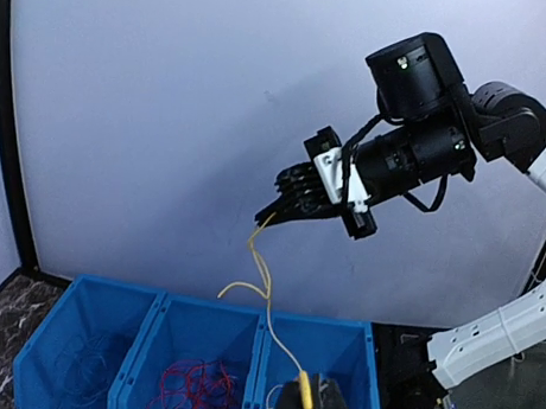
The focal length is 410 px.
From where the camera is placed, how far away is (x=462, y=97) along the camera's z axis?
12.17 inches

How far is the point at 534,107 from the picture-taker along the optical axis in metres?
0.286

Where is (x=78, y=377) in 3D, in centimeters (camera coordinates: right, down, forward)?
(-30.0, 26.7, 54.2)

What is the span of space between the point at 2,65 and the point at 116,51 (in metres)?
0.246

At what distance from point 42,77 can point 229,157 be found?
371 millimetres

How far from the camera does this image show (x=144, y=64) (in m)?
0.579

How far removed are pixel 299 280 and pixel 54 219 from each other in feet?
1.641

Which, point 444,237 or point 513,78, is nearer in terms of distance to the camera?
point 513,78

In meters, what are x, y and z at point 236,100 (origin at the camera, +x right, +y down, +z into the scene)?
(-0.054, -0.152, 0.583)

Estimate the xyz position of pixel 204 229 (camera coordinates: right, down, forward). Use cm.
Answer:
(-11.7, 4.3, 69.1)

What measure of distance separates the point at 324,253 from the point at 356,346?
17.2 cm

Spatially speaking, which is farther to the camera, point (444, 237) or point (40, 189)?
point (40, 189)

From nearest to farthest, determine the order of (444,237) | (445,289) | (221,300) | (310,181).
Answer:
(310,181)
(444,237)
(445,289)
(221,300)

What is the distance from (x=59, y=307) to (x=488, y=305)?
72.8 centimetres

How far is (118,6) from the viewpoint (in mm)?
544

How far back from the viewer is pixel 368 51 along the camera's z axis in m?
0.522

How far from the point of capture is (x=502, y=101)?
0.973 ft

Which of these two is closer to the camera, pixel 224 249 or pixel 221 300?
pixel 224 249

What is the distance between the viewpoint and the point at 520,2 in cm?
45.1

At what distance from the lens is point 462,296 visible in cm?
67.9

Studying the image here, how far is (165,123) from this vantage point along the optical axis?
617mm

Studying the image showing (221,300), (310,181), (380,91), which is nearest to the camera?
(310,181)

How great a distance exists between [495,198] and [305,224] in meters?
0.314
